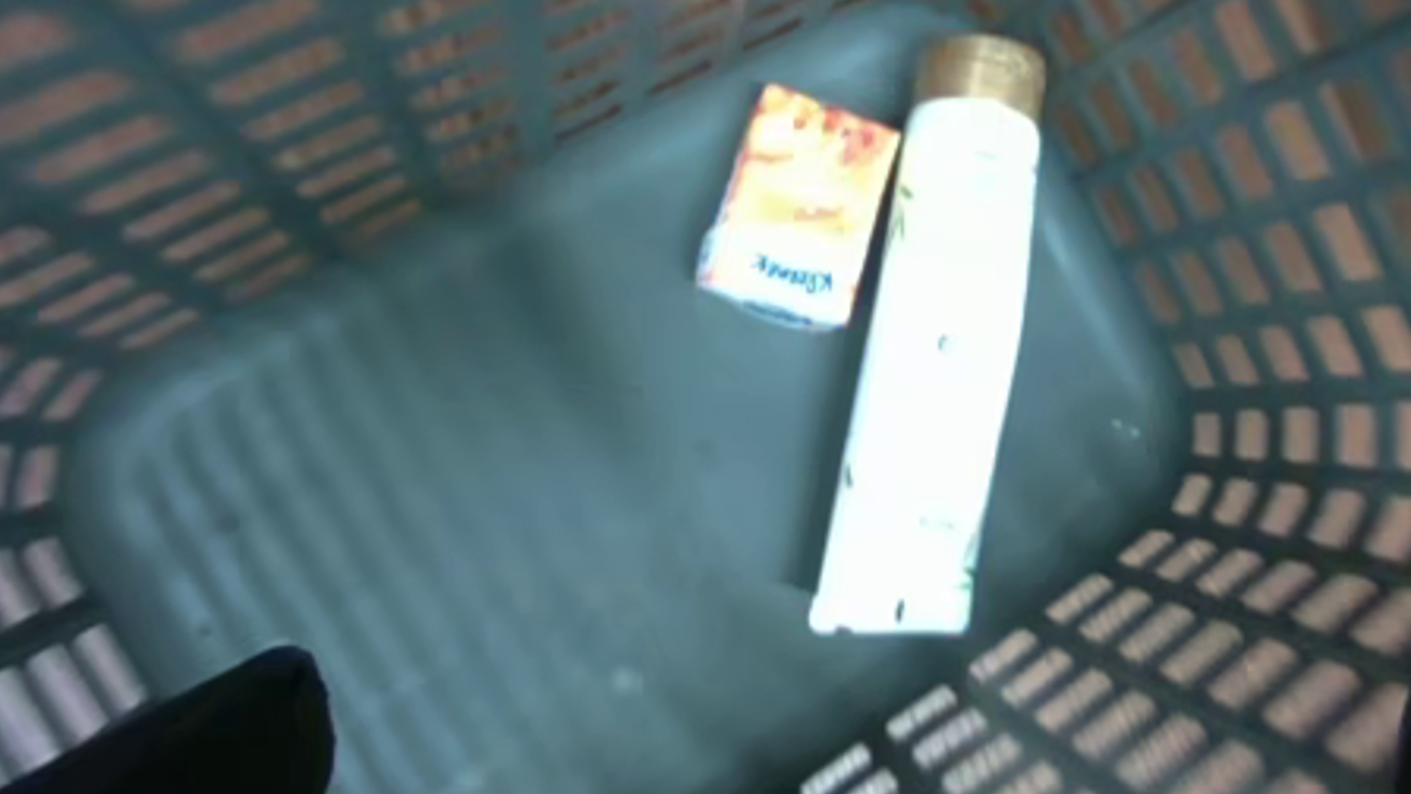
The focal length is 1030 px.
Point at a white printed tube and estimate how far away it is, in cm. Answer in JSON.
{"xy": [959, 234], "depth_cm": 35.8}
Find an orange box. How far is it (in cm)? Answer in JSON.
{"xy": [792, 231], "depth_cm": 35.3}
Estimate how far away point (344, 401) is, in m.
0.332
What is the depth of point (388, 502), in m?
0.334
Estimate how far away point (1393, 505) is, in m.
0.314
